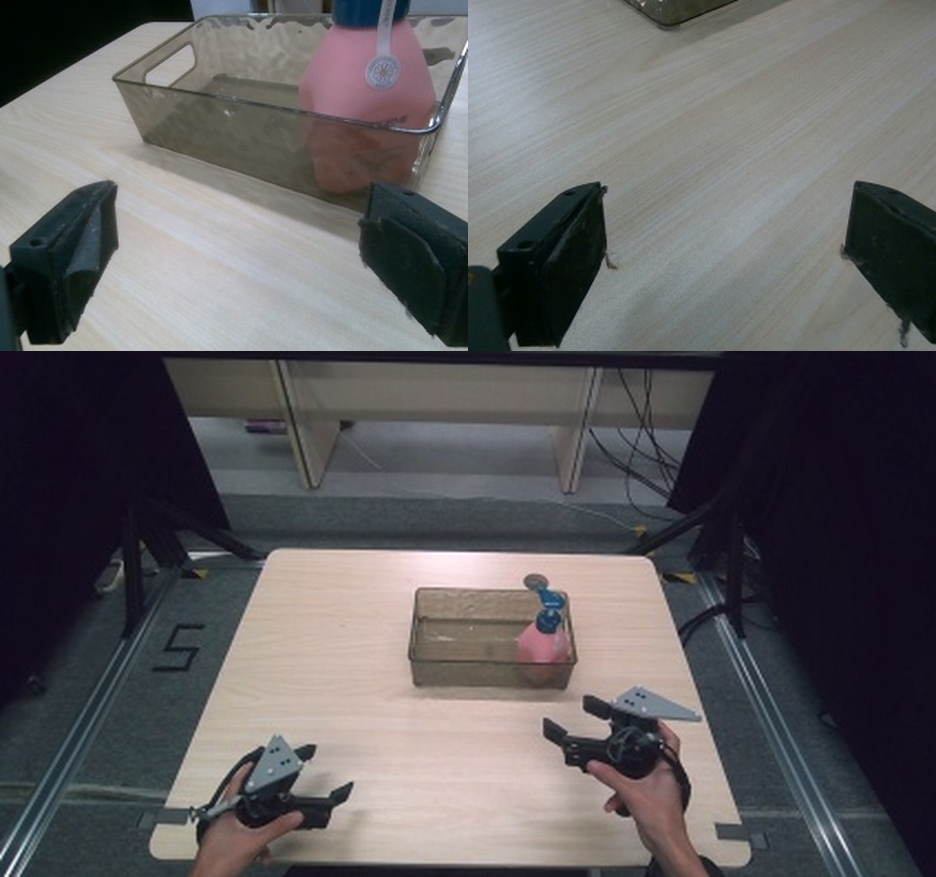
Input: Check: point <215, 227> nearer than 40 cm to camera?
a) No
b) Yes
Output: b)
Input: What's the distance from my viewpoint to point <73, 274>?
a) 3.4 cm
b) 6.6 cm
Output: b)
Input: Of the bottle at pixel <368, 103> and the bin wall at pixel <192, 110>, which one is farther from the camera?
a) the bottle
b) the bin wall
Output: b)
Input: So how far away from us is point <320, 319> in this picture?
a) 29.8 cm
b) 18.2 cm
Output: b)
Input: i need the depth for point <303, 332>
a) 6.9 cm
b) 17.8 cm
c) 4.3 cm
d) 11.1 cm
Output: b)
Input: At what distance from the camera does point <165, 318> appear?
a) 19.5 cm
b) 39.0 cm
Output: a)
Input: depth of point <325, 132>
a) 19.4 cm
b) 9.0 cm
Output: a)
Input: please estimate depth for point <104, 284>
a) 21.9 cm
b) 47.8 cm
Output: a)
